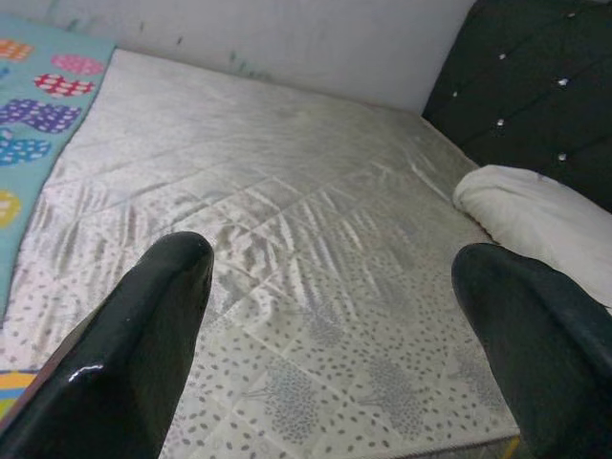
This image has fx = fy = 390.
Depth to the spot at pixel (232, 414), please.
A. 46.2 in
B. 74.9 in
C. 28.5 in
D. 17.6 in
D.
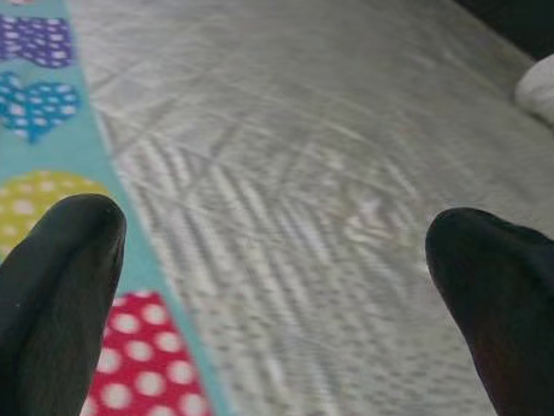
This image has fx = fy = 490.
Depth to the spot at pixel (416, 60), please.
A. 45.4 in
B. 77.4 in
A.
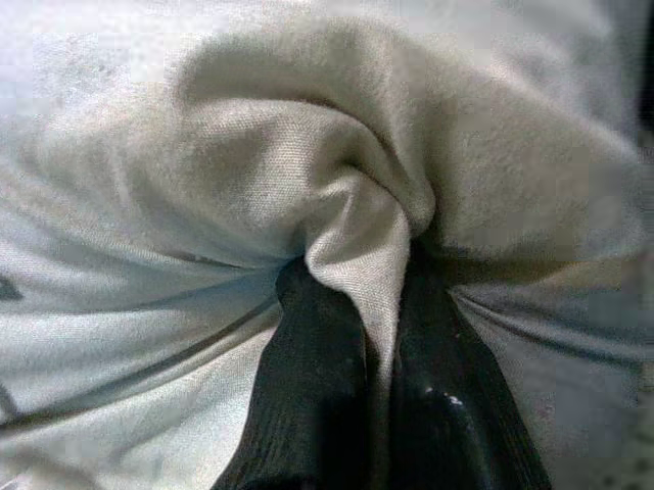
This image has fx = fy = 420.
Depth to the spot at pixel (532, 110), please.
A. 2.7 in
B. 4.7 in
A.
